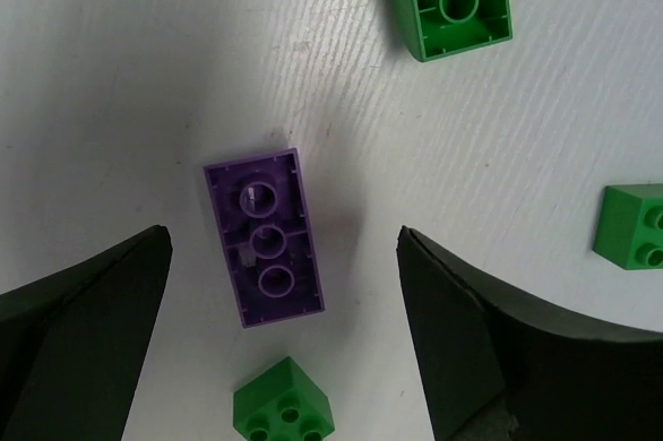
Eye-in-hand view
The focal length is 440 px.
Operator: Are my jaws positioned on the left of the green brick at pixel 629,238?
Robot: yes
Operator: To get to the purple brick at pixel 257,192, must the green brick at pixel 629,238 move right or left in the picture?
Robot: left
